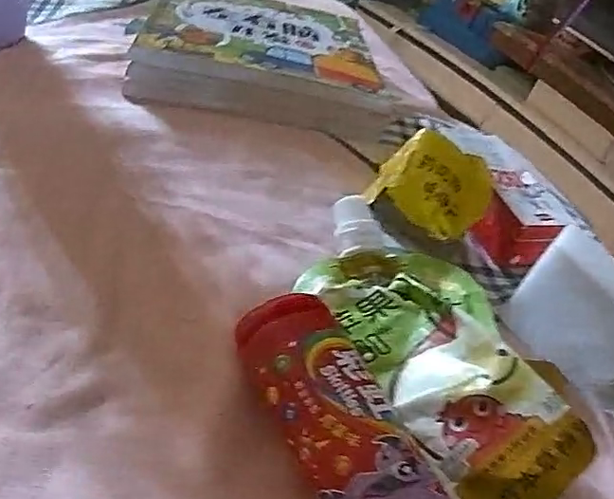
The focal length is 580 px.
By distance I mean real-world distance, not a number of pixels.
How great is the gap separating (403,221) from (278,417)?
0.400 ft

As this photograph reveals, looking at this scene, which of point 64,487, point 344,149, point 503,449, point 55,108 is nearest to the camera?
point 64,487

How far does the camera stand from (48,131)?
0.917 feet

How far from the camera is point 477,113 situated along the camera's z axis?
1.325 m

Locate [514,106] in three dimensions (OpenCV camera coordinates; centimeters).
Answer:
(45.1, -34.2, 124.2)

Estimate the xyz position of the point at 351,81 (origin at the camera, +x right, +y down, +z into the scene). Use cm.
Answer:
(2.6, -10.6, 35.5)

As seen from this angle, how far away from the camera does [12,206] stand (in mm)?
228

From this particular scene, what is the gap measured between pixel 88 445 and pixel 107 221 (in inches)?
4.21

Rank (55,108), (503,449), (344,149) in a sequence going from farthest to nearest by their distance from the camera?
(344,149) > (55,108) > (503,449)

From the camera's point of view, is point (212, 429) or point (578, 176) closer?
point (212, 429)

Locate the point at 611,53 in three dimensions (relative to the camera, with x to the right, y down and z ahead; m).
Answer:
(0.713, -0.529, 1.249)

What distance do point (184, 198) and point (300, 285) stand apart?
0.075m

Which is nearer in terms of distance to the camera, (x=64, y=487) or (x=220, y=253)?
(x=64, y=487)

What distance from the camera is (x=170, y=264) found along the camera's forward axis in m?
0.224

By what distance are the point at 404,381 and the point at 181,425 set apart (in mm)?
72

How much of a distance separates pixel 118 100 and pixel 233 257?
0.147 m

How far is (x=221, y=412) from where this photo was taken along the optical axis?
0.177 meters

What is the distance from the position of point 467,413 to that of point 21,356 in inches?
5.66

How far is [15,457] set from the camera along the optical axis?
0.470ft

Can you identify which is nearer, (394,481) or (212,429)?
(394,481)

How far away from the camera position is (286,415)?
0.532ft

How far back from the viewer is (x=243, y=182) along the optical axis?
283 millimetres

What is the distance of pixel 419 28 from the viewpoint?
4.885ft
